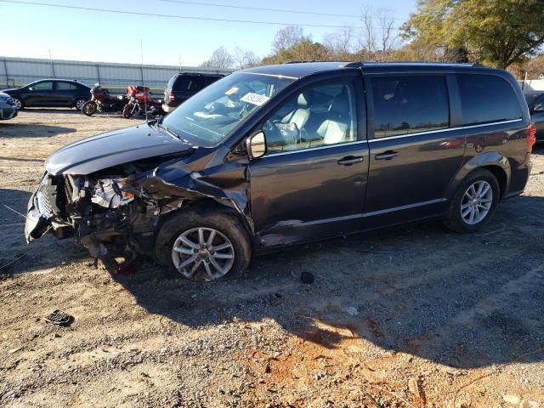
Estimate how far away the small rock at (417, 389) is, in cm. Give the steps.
Endpoints: (413, 376), (422, 403)
True size ≈ 17.8 cm
Apparent size = √((422 − 413)² + (403 − 376)²) = 28 px
Focal length ≈ 440 px
Depth = focal length × true size / apparent size = 440 × 17.8 / 28 = 279.7 cm
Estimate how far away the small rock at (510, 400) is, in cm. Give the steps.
Endpoints: (502, 398), (520, 400)
True size ≈ 11.1 cm
Apparent size = √((520 − 502)² + (400 − 398)²) = 18 px
Depth = focal length × true size / apparent size = 440 × 11.1 / 18 = 271.3 cm
